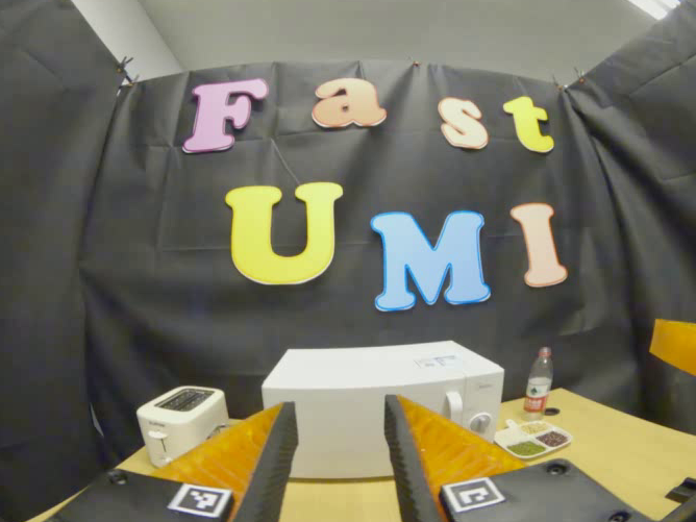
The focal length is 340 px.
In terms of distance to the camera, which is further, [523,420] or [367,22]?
[367,22]

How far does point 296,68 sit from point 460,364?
1.300 metres

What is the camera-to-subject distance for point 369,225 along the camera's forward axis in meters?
0.978

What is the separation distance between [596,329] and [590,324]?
0.041m

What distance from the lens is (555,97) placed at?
45.94 inches

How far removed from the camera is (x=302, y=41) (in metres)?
2.157

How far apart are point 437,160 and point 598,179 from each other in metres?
0.739

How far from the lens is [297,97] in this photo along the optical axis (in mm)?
1083

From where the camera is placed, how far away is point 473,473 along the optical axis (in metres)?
0.077

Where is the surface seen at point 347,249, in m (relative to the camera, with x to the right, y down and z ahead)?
(-0.001, -0.037, 0.953)

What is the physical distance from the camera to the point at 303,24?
198.7 cm

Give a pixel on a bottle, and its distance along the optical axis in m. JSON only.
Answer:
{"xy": [537, 383], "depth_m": 0.701}

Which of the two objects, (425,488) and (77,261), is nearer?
(425,488)

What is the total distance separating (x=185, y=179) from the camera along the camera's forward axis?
3.138ft

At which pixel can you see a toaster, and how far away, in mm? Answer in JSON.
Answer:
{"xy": [182, 421], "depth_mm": 507}

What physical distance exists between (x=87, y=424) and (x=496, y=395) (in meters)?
1.112

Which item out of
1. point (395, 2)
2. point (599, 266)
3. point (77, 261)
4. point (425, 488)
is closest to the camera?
point (425, 488)

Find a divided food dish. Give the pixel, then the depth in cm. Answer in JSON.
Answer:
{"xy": [532, 439], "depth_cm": 58.4}

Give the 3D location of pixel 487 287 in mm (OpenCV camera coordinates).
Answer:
(432, 94, 970)

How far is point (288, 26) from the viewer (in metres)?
1.997
